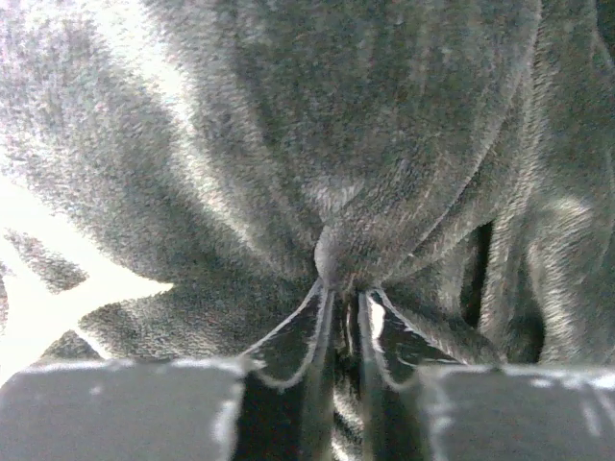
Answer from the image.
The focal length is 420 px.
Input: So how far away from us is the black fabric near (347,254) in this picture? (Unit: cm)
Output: 13.0
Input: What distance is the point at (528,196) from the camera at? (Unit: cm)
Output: 13.1
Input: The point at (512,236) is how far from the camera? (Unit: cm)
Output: 13.7
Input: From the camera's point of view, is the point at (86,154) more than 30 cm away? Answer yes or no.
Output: No
